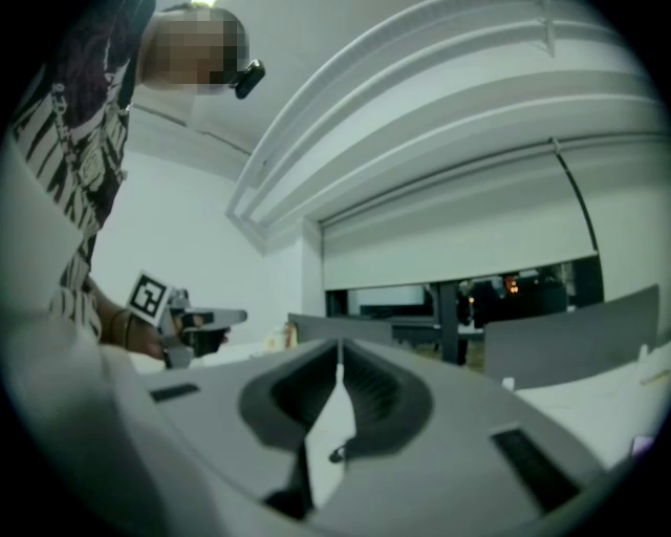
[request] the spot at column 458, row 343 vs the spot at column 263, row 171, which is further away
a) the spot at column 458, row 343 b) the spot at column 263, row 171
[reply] b
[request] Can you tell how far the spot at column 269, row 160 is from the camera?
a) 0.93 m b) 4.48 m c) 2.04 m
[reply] c
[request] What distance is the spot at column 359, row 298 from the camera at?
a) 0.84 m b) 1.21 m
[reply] b
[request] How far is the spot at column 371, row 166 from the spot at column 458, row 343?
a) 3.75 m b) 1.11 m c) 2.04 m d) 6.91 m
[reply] b
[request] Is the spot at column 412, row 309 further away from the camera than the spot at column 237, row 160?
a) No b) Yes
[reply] a
